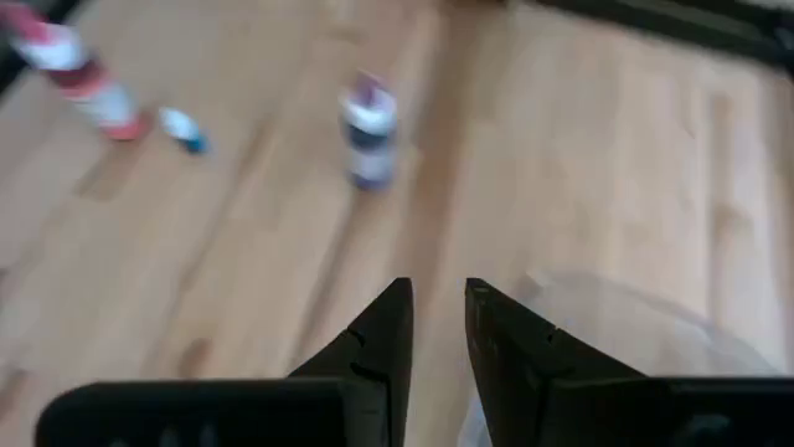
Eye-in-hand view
**How far do I shift left or right to line up with the pink cap @ x=37, y=36? Use mm.**
242 millimetres left to line up with the pink cap @ x=37, y=36.

**How far to go forward till I'm level with the pink cap @ x=37, y=36? Use mm.**
About 181 millimetres, forward only.

